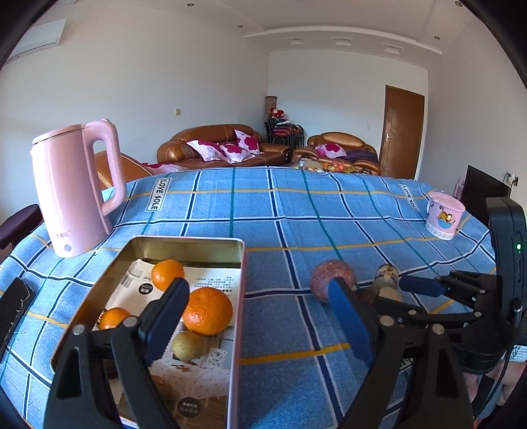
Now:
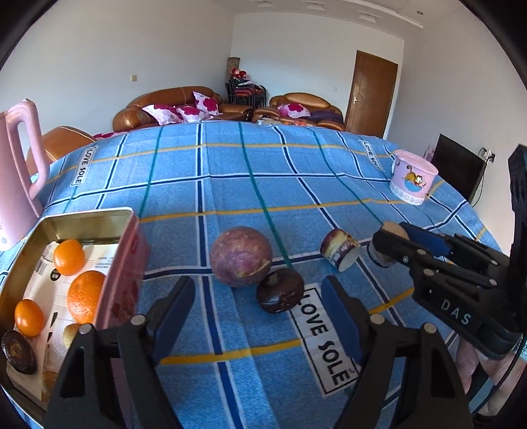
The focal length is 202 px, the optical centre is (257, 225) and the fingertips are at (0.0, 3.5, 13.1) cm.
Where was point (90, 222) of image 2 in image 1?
[178, 247]
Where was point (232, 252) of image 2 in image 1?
[335, 277]
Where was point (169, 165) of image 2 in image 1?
[248, 205]
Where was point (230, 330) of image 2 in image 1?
[325, 333]
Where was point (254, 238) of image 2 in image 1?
[348, 269]
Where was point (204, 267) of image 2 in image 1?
[297, 289]
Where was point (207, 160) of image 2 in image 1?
[281, 203]
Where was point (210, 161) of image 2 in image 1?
[284, 204]
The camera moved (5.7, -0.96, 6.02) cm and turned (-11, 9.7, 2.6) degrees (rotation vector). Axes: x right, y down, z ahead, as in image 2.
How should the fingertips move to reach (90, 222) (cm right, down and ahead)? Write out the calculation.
Match in image 1: (178, 247)
Lens distortion: too large to triangulate
Estimated depth: about 15.4 cm
Right of the camera: about -17.2 cm
Down from the camera: about -0.3 cm
From the fingertips = (right, down, depth) - fingertips = (-17.2, -0.3, 15.4) - (0.0, 3.5, 13.1) = (-17.2, -3.8, 2.3) cm
If I closed now, would that point be between the fingertips? no
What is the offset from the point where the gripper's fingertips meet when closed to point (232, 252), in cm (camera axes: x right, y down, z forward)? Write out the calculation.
Match in image 1: (335, 277)
Lens distortion: too large to triangulate
Estimated depth: about 13.9 cm
Right of the camera = (x - centre x) * depth / focal length = (232 - 257) * 13.9 / 202 = -1.7 cm
Down from the camera = (y - centre y) * depth / focal length = (252 - 225) * 13.9 / 202 = 1.9 cm
From the fingertips = (right, down, depth) - fingertips = (-1.7, 1.9, 13.9) - (0.0, 3.5, 13.1) = (-1.7, -1.6, 0.8) cm
If I closed now, would that point be between the fingertips? maybe
